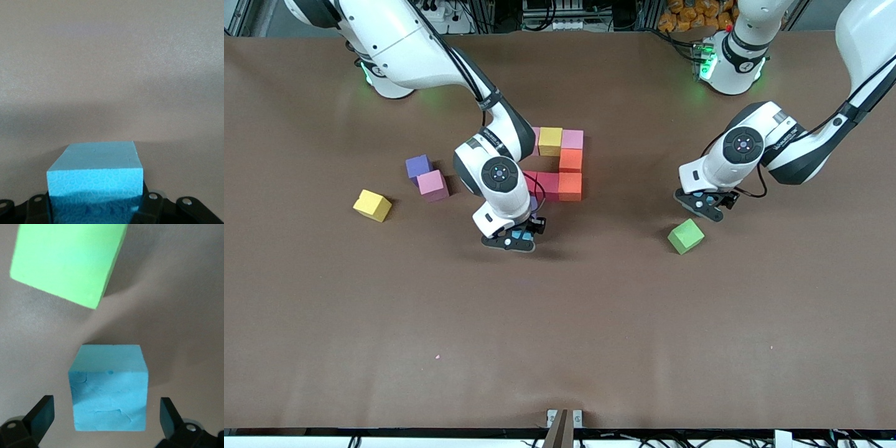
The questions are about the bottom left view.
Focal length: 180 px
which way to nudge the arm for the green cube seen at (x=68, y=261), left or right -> Left
